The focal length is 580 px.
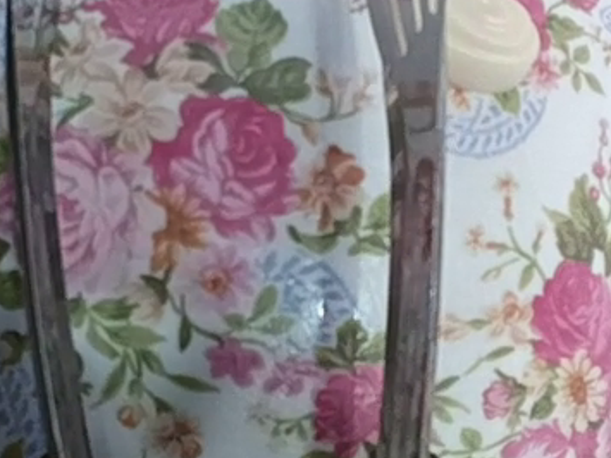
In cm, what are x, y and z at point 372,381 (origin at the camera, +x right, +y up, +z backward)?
(1.4, -3.0, -11.2)

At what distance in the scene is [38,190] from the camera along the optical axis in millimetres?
104

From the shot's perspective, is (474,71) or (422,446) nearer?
(422,446)

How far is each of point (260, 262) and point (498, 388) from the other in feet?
0.188

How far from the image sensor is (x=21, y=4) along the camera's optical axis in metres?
0.108

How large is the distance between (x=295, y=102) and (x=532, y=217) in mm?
60

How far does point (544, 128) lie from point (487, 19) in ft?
0.103

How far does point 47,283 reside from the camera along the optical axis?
0.333 feet

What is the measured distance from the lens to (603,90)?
0.143 m

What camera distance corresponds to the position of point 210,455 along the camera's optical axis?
0.103 metres

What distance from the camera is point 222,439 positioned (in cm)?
10.4

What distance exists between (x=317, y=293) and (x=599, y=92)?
97 mm

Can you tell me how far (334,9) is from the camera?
0.129 meters

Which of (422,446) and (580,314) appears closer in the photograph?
(422,446)

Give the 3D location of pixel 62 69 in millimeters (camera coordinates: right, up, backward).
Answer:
(-51, 34, -113)

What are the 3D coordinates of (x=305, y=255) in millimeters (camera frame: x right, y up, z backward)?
(0, -5, -115)

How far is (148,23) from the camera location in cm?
11.9

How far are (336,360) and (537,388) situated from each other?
0.047 m

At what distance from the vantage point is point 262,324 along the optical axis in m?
0.110

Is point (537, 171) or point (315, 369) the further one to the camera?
point (537, 171)

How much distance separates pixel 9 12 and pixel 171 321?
2.96 inches
